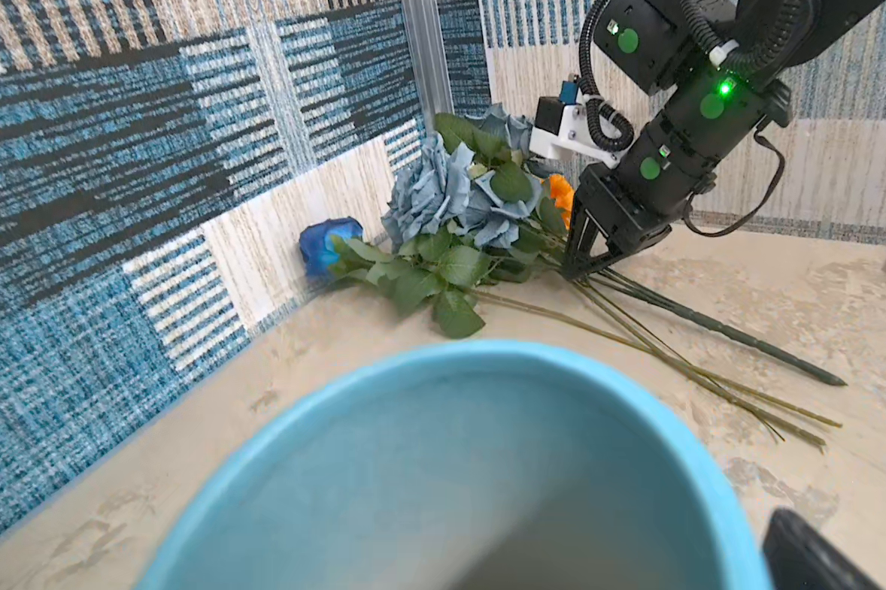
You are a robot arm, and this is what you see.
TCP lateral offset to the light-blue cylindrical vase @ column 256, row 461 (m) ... left: 0.036
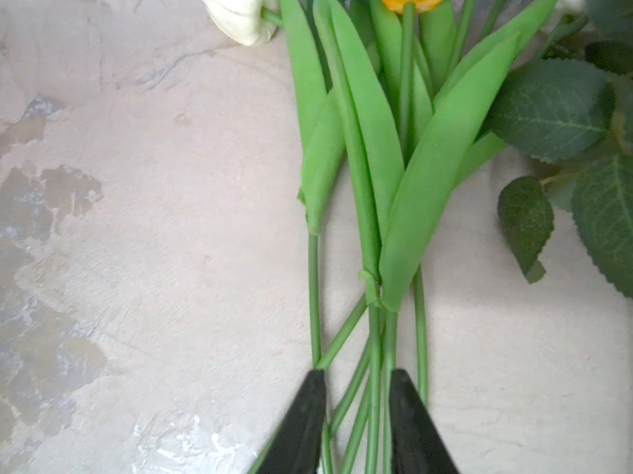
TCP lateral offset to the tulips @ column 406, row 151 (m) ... right: 0.022
